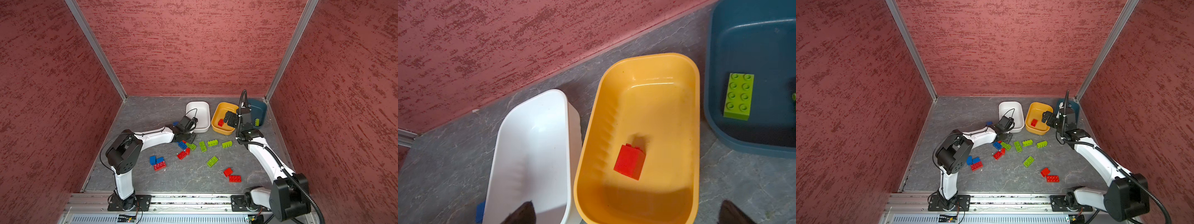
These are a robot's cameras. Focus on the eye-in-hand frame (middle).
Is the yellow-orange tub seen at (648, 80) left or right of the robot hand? Right.
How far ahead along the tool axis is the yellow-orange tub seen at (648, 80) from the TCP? ~27.5 centimetres.
